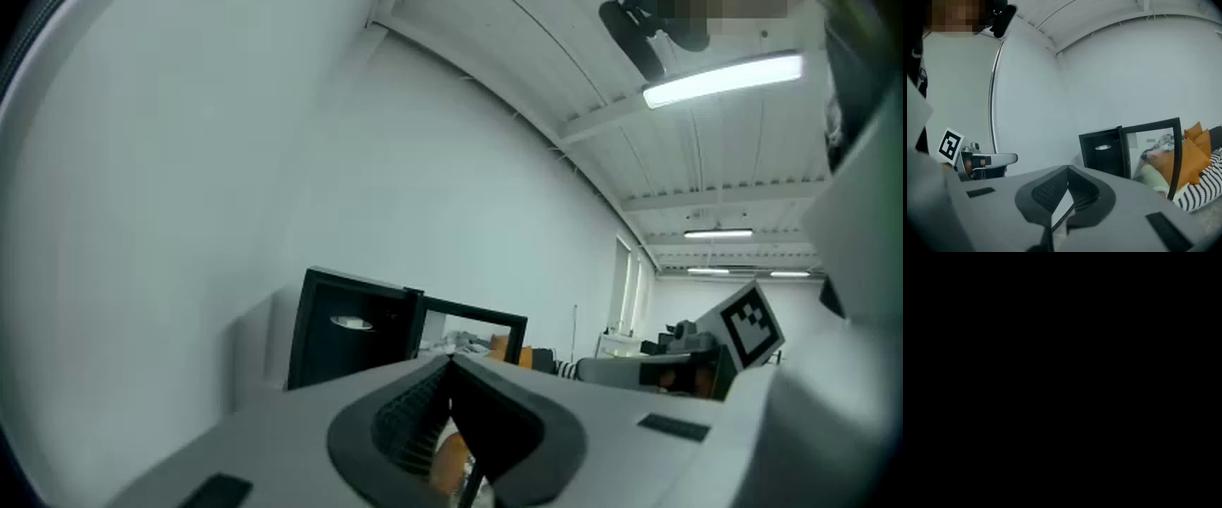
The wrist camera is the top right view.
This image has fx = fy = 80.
* **sensor-to-spot at pixel x=1109, y=73 distance (cm):** 96
* **depth to the spot at pixel x=1054, y=89 (cm):** 121
* **the spot at pixel x=1075, y=115 camera range (cm):** 134
* **measured distance the spot at pixel x=1122, y=123 to the spot at pixel x=1077, y=104 (cm):** 74
* **the spot at pixel x=1077, y=104 camera range (cm):** 131
* **the spot at pixel x=1078, y=54 z-depth (cm):** 123
